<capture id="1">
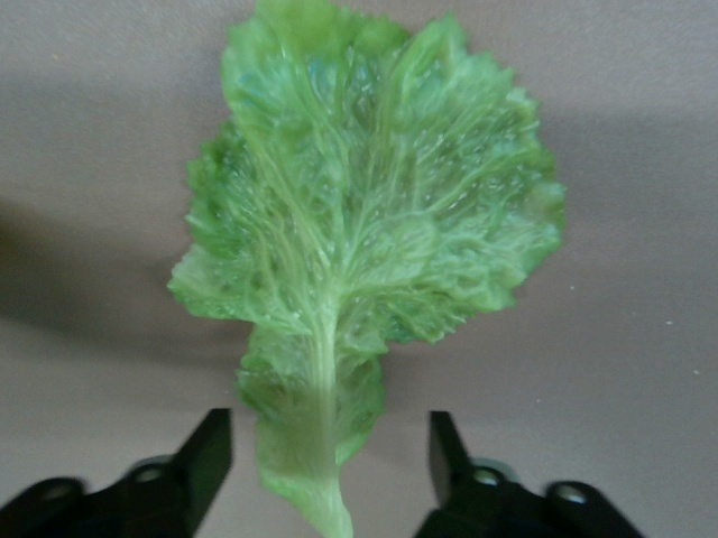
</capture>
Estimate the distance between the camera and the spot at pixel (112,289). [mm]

Around 158 mm.

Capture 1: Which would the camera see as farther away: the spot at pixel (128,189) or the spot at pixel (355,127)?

The spot at pixel (128,189).

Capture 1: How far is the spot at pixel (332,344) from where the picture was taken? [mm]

Around 140 mm.

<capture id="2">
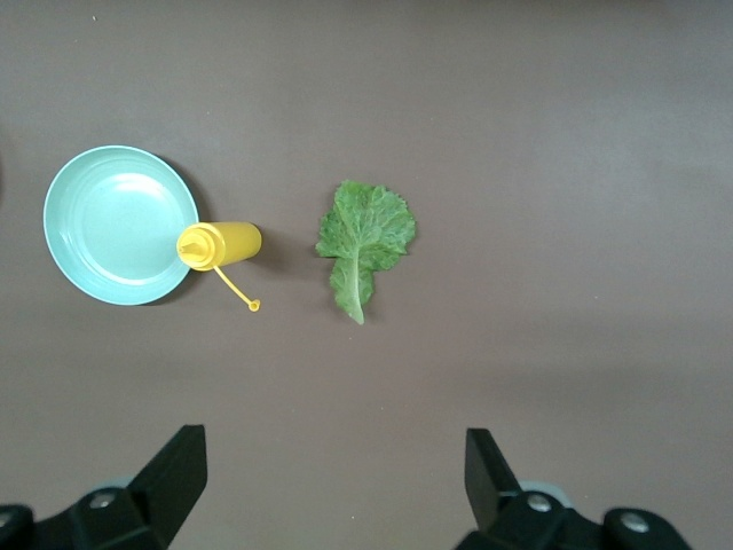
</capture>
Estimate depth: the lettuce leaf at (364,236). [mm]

Around 545 mm.

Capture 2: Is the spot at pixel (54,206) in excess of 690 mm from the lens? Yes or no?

No.

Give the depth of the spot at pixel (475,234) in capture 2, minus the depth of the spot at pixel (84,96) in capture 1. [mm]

431 mm.

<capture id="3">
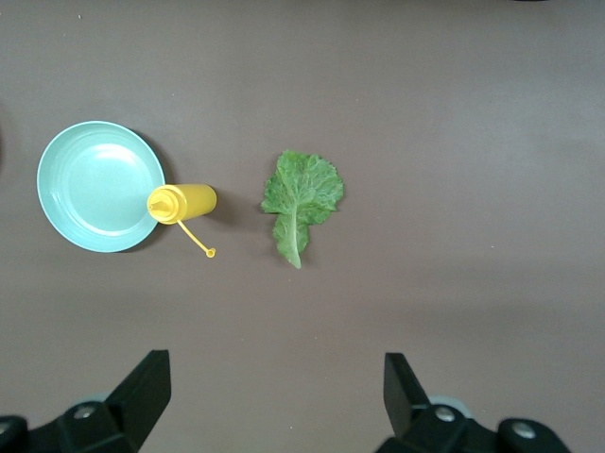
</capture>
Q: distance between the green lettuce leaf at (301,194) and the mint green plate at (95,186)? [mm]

Around 322 mm.

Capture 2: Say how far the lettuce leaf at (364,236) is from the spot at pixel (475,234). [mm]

Around 142 mm.

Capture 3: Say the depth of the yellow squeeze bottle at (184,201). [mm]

Around 437 mm.

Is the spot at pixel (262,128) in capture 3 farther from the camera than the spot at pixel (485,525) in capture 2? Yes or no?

Yes.

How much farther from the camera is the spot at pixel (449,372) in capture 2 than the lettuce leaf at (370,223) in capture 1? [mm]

463 mm.

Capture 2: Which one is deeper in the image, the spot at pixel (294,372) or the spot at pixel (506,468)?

The spot at pixel (294,372).

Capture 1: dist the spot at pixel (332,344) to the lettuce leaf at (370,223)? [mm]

Around 41 mm.

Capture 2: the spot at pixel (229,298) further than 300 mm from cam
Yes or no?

Yes.

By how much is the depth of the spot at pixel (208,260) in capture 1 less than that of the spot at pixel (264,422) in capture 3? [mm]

482 mm.

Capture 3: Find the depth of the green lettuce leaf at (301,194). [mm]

Around 546 mm.

